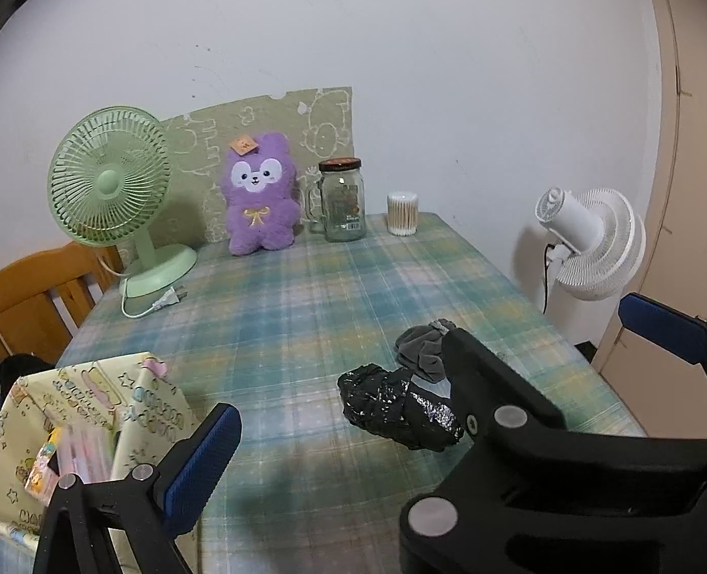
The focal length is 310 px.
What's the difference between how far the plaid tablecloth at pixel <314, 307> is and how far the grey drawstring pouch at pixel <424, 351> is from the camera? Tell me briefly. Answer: My estimate is 12.1 centimetres.
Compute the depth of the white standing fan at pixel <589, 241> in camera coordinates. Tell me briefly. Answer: Roughly 54.7 centimetres from the viewpoint.
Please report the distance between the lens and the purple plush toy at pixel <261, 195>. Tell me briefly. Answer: The camera is 50.0 centimetres from the purple plush toy at pixel <261, 195>.
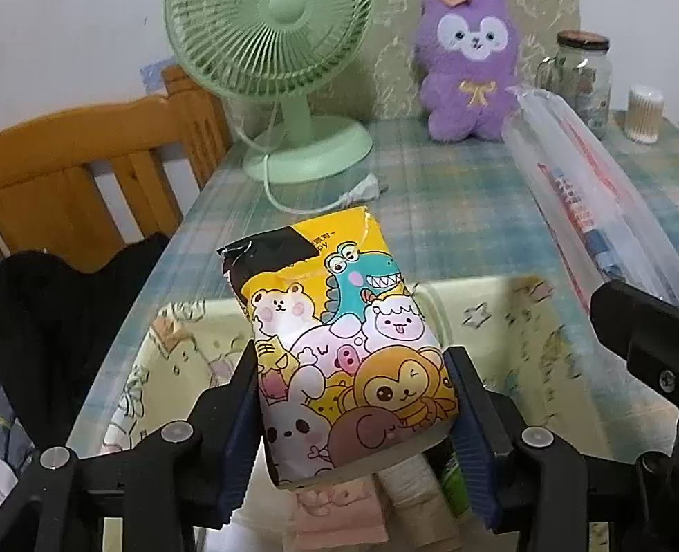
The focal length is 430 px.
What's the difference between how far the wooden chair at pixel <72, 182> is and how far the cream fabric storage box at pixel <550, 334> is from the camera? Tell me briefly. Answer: My estimate is 51.5 centimetres.
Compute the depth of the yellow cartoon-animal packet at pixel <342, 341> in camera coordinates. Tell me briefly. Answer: Roughly 10.4 centimetres from the viewpoint.
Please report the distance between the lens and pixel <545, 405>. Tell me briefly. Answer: The camera is 16.4 centimetres from pixel <545, 405>.
